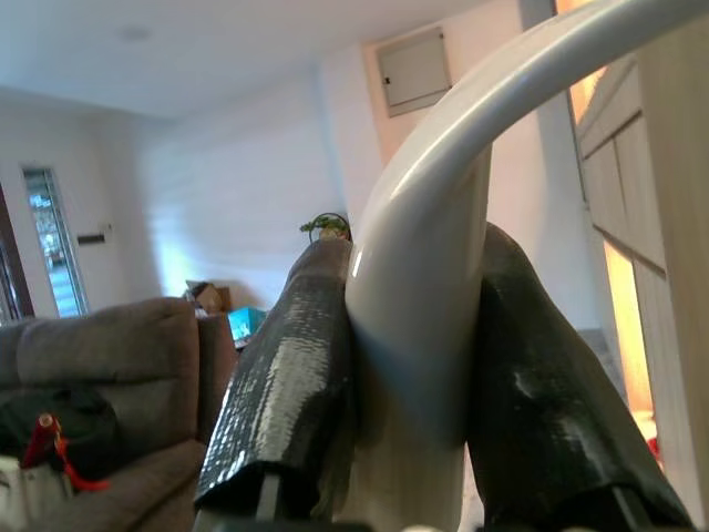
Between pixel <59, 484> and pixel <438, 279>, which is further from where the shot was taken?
It's pixel <59, 484>.
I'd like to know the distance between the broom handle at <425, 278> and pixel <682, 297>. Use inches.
It comes to 37.9 inches.
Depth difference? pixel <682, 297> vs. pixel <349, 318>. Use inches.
By about 29.4 inches.
